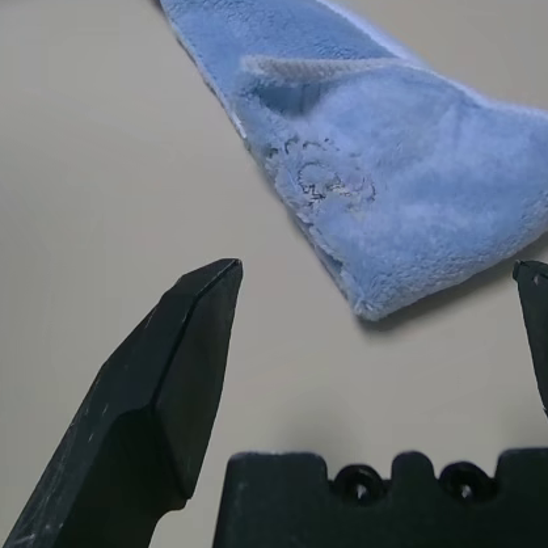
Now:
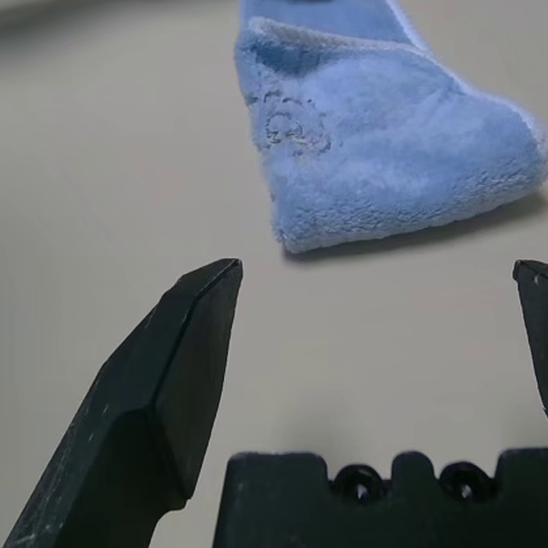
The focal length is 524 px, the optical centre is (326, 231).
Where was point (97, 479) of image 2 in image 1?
on the gripper
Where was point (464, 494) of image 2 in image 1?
on the gripper
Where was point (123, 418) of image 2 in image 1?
on the gripper
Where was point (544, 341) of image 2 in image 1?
on the gripper
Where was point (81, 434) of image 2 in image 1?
on the gripper
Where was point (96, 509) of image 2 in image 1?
on the gripper
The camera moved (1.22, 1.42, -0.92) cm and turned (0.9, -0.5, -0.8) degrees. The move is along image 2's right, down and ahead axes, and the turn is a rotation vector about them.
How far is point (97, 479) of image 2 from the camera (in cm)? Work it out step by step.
Same point in image 1: it moves with the camera, so can't triangulate
Estimated depth ≈ 6.6 cm
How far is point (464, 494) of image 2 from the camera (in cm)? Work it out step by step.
Same point in image 1: it moves with the camera, so can't triangulate
Estimated depth ≈ 6.4 cm
